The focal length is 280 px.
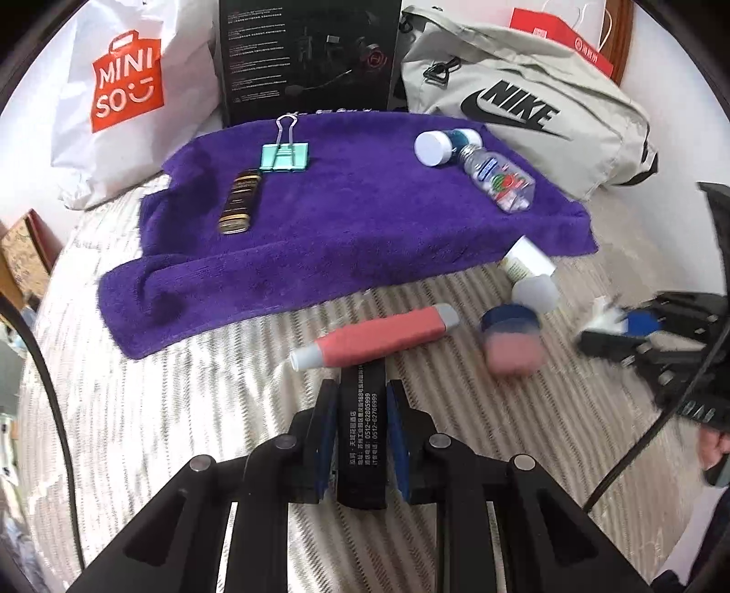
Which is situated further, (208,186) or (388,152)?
(388,152)

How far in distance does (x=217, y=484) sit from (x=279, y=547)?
1.22 inches

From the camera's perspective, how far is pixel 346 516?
97mm

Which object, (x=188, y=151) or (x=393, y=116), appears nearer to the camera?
(x=188, y=151)

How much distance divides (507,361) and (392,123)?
0.276 meters

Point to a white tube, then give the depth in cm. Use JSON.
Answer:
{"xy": [527, 260], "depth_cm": 15.2}

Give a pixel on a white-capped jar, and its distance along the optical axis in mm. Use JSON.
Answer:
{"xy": [440, 145], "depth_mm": 219}

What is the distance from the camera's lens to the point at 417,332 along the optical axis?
130 mm

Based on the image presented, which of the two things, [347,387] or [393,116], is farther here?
[393,116]

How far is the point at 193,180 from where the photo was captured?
0.175 metres

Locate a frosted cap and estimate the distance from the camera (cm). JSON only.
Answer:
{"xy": [534, 294], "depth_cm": 13.4}

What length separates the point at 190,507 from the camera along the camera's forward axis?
0.047 meters

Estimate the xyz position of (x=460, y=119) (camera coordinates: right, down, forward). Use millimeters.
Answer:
(123, -243, 267)

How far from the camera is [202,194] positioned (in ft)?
0.606

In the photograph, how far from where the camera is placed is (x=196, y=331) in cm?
13.7

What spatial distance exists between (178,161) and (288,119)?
0.354 ft

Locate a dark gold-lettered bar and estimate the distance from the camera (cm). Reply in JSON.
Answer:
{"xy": [240, 201], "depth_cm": 18.0}

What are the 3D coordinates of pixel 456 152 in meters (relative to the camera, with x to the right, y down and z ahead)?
(0.094, -0.162, 0.230)

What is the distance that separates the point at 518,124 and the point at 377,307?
30.5 centimetres

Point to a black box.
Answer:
(310, 55)

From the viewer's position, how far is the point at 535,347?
12.8cm

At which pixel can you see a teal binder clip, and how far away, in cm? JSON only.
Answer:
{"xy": [285, 155], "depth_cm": 21.3}

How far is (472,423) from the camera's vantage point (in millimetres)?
122
